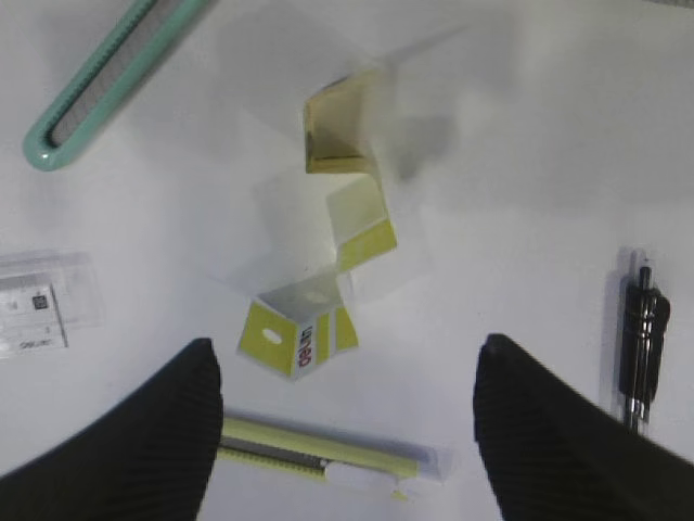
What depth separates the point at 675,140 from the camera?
0.190 metres

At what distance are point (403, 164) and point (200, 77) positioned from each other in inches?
3.04

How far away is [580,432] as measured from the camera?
7.9 centimetres

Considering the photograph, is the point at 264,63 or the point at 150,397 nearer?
the point at 150,397

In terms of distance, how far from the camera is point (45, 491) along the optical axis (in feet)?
0.212

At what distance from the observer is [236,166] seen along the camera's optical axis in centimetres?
19.2

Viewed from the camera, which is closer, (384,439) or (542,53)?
(542,53)

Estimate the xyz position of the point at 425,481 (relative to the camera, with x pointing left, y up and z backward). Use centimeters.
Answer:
(-3.1, -9.6, -21.4)

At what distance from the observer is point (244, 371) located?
213 mm

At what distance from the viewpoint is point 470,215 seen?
19.7 cm

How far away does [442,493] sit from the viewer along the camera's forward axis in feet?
0.749

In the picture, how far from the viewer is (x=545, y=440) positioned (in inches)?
3.25

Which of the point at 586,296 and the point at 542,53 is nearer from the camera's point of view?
the point at 542,53

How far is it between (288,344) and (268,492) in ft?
0.262

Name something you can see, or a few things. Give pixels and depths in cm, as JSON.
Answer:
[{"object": "pen", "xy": [640, 338], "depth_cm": 20.1}, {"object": "paper", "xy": [337, 228], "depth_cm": 19.8}, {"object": "yellow knife", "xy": [326, 457], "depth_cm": 21.2}]

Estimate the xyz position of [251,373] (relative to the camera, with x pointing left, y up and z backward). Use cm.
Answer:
(3.9, -5.3, -21.3)

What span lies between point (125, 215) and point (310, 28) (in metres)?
0.095

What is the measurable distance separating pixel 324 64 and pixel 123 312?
0.120 metres
